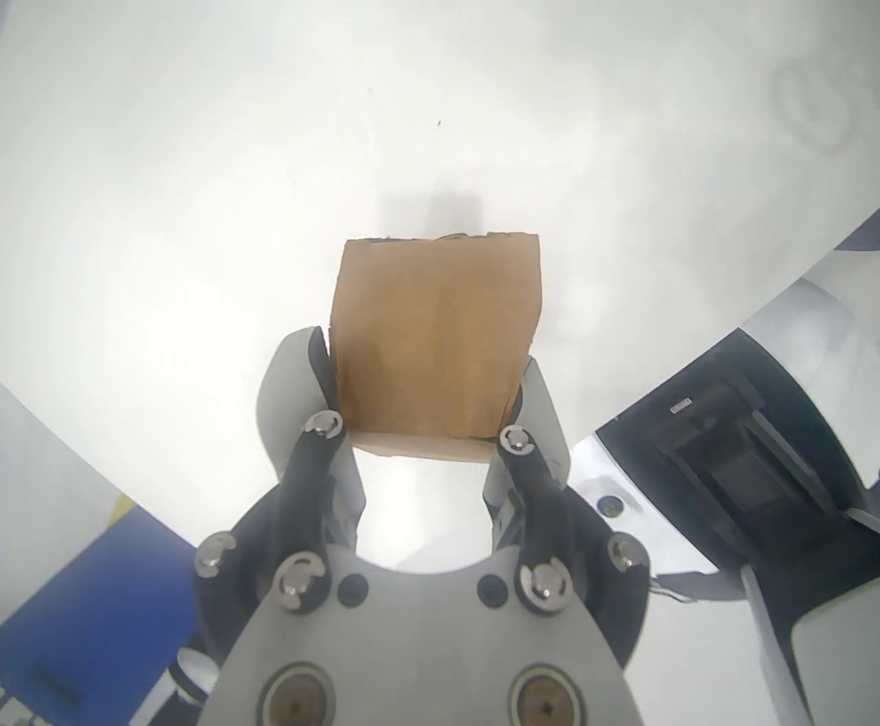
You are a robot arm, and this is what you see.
The single brown carton lies at roughly 11.3 cm from the camera.
Edge to edge, the single brown carton spans 7.0 cm.
